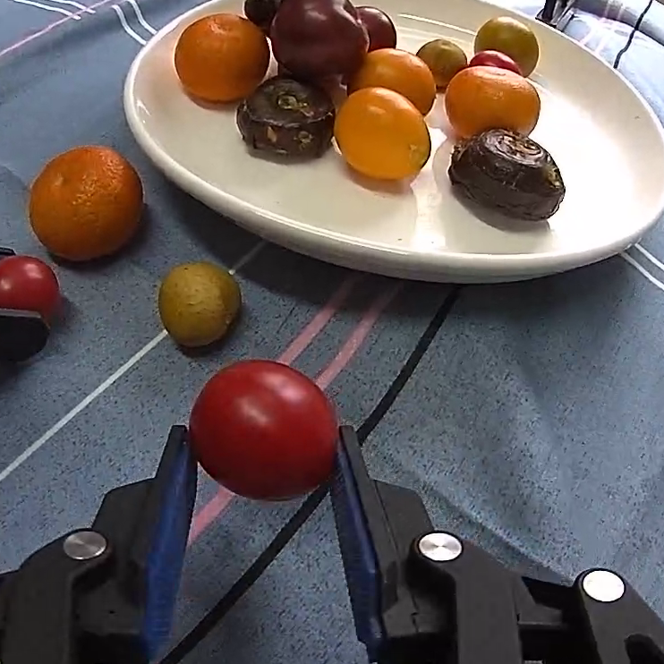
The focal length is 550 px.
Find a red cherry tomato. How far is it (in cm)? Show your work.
Pixel: (262, 422)
Endpoints: (191, 430), (336, 430)
Size in the image = 336 - 191 = 145 px
Actual size ≈ 3.0 cm
Depth = focal length * actual size / size in the image = 550 * 3.0 / 145 = 11.4 cm
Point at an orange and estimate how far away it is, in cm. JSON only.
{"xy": [83, 208], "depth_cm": 18.0}
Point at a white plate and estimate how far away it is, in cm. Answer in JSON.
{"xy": [600, 131], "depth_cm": 23.2}
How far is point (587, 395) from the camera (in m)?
0.155
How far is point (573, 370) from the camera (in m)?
0.162
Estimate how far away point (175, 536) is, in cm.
8.8
